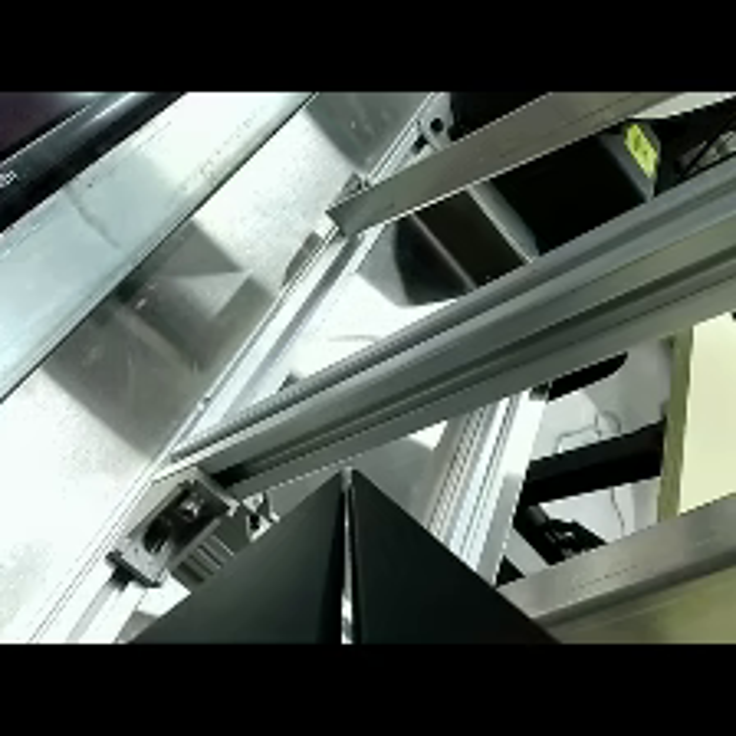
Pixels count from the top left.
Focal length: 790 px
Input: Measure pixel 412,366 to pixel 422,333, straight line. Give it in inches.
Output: Approximately 0.5 inches
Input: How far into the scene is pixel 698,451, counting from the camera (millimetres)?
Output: Approximately 537 millimetres
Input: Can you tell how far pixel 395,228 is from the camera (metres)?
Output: Approximately 0.440 metres
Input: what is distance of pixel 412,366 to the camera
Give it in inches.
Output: Approximately 7.9 inches
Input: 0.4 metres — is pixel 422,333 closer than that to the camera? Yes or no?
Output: Yes
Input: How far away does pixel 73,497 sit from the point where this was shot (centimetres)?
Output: Approximately 25.9 centimetres
